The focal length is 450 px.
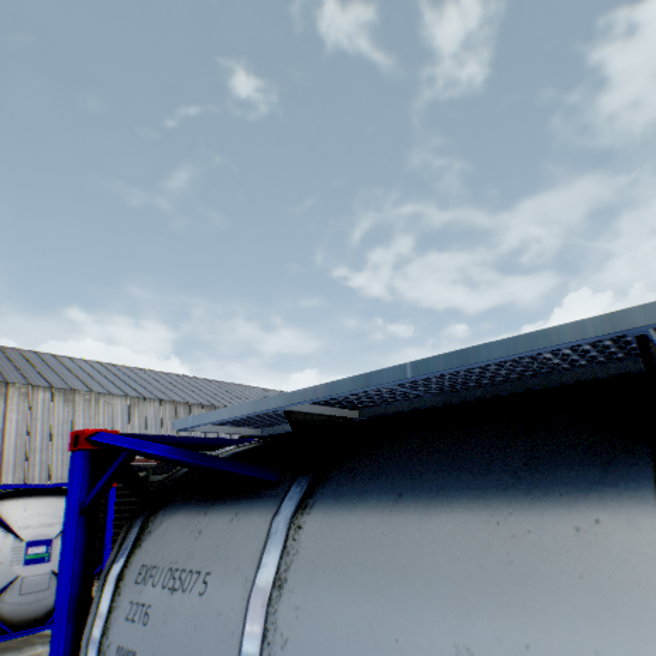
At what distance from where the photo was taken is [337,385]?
5.97 feet

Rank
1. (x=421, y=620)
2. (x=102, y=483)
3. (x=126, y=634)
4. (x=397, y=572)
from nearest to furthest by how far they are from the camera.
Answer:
(x=421, y=620) < (x=397, y=572) < (x=126, y=634) < (x=102, y=483)

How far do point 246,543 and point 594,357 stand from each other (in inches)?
66.1

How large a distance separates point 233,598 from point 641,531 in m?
1.60

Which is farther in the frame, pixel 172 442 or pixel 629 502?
pixel 172 442

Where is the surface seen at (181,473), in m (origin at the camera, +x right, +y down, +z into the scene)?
(-0.98, 1.00, 3.07)

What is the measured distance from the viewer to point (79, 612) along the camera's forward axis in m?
2.72

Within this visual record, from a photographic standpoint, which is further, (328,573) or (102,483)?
(102,483)

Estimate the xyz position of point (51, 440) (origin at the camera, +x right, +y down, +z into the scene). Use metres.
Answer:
(-20.48, 8.72, 34.95)

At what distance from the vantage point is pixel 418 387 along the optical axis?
1939 mm

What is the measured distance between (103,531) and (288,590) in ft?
37.1

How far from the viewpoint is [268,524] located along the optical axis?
6.60 ft

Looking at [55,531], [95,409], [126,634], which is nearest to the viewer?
[126,634]

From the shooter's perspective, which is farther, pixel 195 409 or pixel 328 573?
pixel 195 409

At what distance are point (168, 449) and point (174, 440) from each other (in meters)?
0.79

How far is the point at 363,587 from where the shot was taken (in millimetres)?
1497

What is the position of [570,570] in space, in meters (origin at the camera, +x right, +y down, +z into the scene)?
(0.66, 0.66, 1.11)

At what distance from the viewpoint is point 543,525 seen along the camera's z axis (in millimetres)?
1227

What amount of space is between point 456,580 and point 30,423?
4047 centimetres

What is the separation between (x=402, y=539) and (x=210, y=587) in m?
1.04

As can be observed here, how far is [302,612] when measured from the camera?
1.60 m

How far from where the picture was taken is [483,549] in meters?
1.30

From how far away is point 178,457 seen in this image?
8.56 ft
